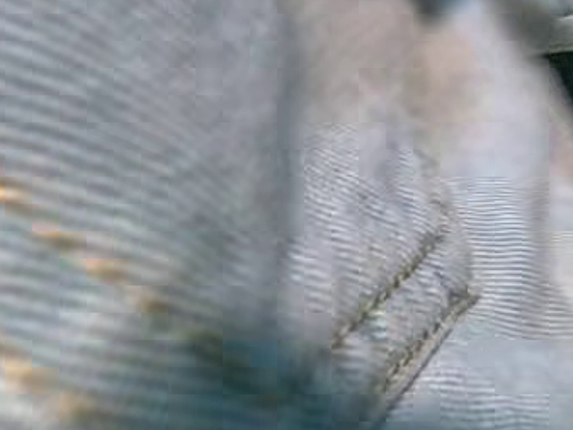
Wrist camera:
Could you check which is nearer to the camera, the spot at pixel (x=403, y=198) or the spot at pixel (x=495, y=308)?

spot at pixel (x=403, y=198)

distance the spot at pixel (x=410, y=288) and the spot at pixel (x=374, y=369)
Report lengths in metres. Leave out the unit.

0.011

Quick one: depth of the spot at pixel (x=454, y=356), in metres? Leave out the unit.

0.077

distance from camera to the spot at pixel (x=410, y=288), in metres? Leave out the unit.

0.076

